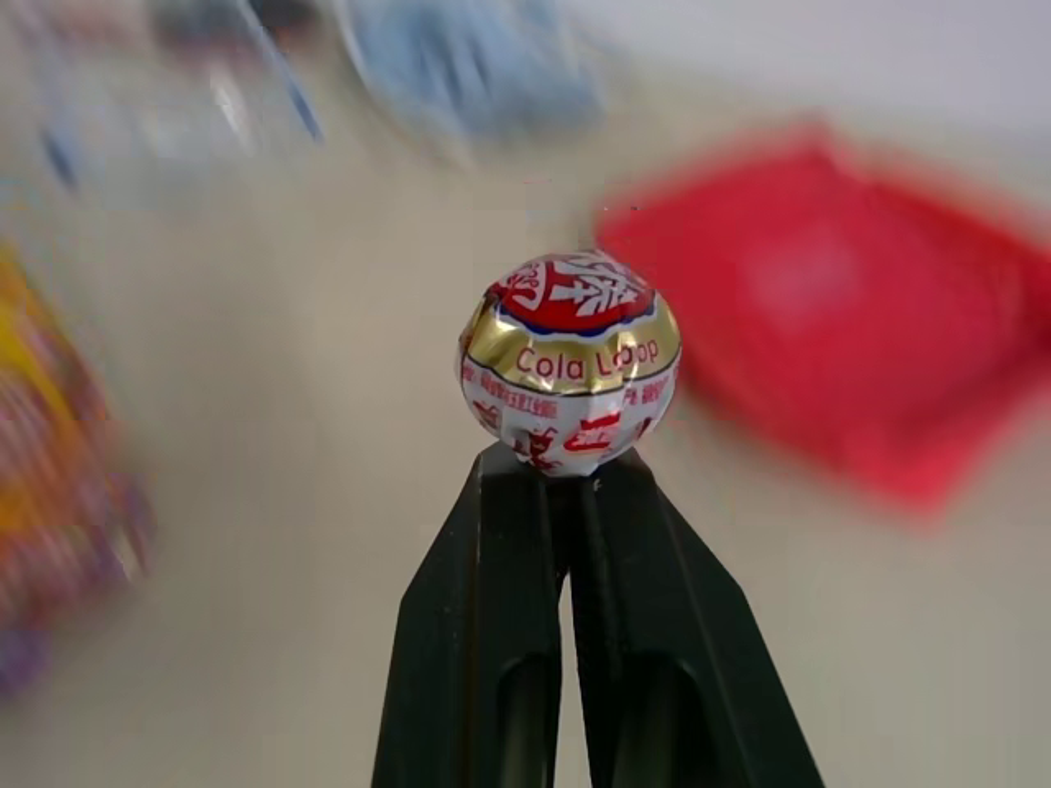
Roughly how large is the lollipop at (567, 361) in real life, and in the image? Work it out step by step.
Real size ≈ 2.6 cm
Endpoints: (501, 440), (639, 276)
Apparent size = √((639 - 501)² + (440 - 276)²) = 214 px
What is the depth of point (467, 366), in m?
0.077
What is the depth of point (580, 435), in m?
0.072
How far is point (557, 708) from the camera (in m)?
0.061
